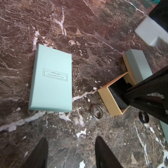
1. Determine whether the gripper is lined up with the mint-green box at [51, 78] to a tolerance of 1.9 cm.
no
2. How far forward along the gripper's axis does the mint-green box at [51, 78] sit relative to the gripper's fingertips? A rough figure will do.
around 7 cm
